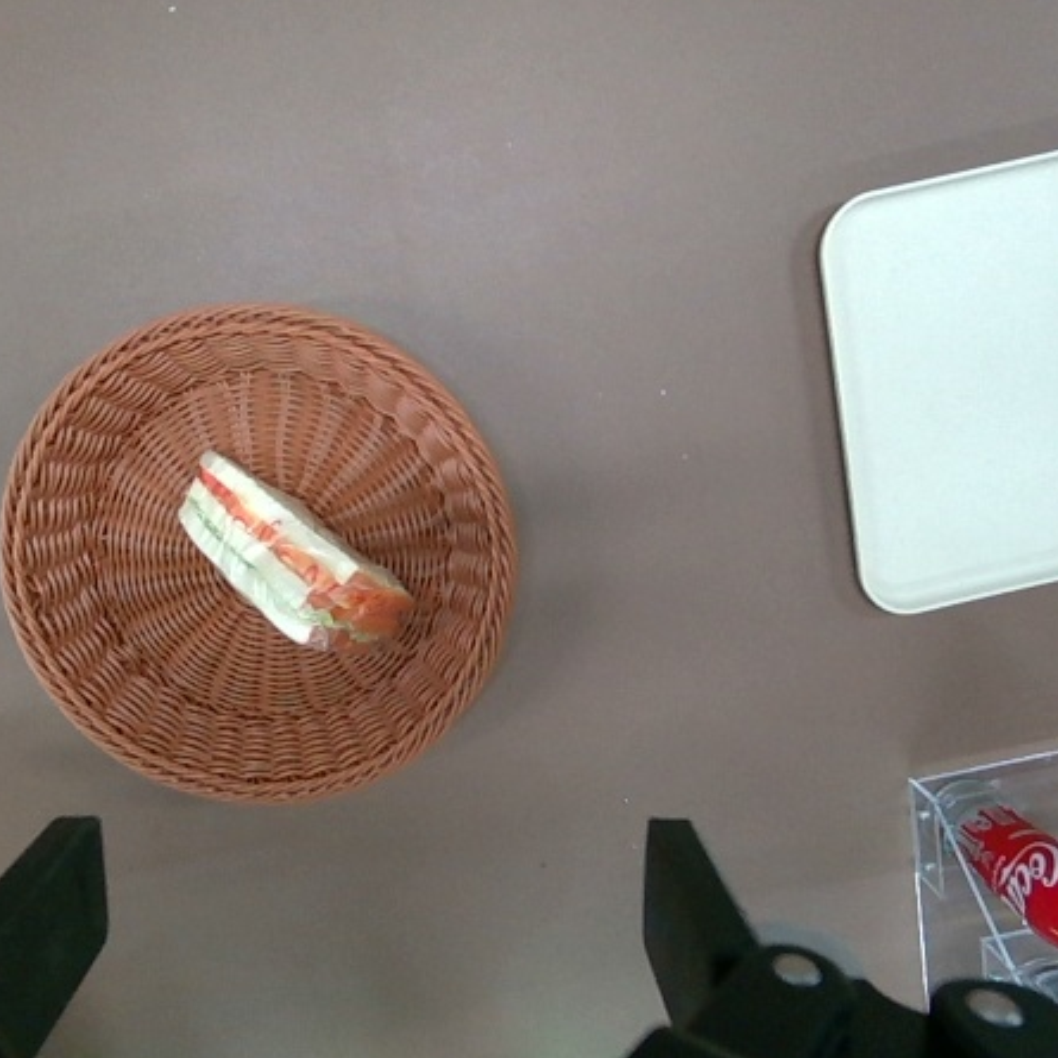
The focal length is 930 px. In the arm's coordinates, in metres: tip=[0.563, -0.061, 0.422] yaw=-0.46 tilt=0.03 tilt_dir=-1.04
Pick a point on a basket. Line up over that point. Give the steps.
Basket: at (91, 645)
Going straight down, the gripper lands at: (408, 500)
Offset right in the image ≈ -0.194 m
Offset up in the image ≈ -0.083 m
Image right, in the arm's axes = (cos(yaw), sin(yaw)) = (cos(-0.46), sin(-0.46)) = (0.896, -0.444)
Image up, in the arm's axes = (-sin(yaw), cos(yaw)) = (0.444, 0.896)
Move = offset right × image right + offset up × image up = -0.194 × (0.896, -0.444) + (-0.083) × (0.444, 0.896) = (-0.211, 0.012) m
Goal = tip + move = (0.563, -0.061) + (-0.211, 0.012) = (0.352, -0.049) m
Length of the move = √((-0.211)² + 0.012²) = 0.211 m
Already lined up (within 0.02 m)? 0.211 ≥ 0.02, so no
